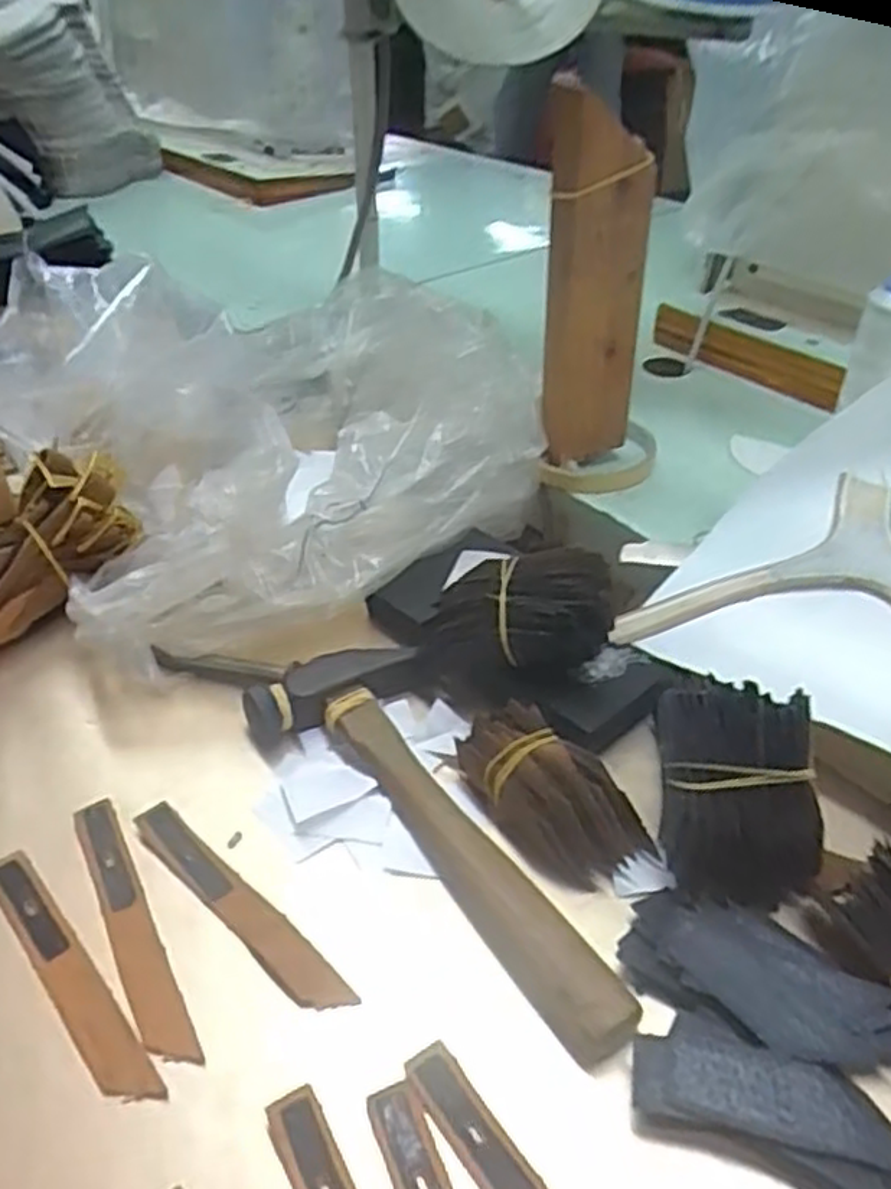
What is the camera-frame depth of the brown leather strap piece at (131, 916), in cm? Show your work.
Opposite edges: (85, 806), (178, 1061)
True size across the line of sight ≈ 10.4 cm
Size in pixels = √((178 - 85)² + (1061 - 806)²) = 271 px
Focal length ≈ 920 px
Depth = focal length × true size / size in pixels = 920 × 10.4 / 271 = 35.3 cm
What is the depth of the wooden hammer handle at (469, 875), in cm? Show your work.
Opposite edges: (342, 694), (621, 1049)
True size across the line of sight ≈ 17.8 cm
Size in pixels = √((621 - 342)² + (1049 - 694)²) = 452 px
Depth = focal length × true size / size in pixels = 920 × 17.8 / 452 = 36.2 cm
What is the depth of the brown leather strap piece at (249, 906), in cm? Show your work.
Opposite edges: (148, 808), (337, 1007)
True size across the line of sight ≈ 10.6 cm
Size in pixels = √((337 - 148)² + (1007 - 808)²) = 274 px
Depth = focal length × true size / size in pixels = 920 × 10.6 / 274 = 35.6 cm
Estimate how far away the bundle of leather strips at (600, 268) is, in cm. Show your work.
Opposite edges: (591, 90), (579, 464)
True size across the line of sight ≈ 19.9 cm
Size in pixels = √((591 - 579)² + (464 - 90)²) = 374 px
Depth = focal length × true size / size in pixels = 920 × 19.9 / 374 = 49.0 cm
